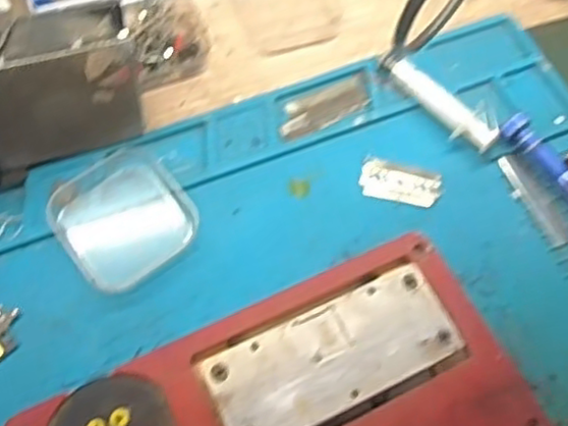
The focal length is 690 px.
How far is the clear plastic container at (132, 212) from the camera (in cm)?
35.6
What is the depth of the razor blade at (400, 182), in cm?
37.6
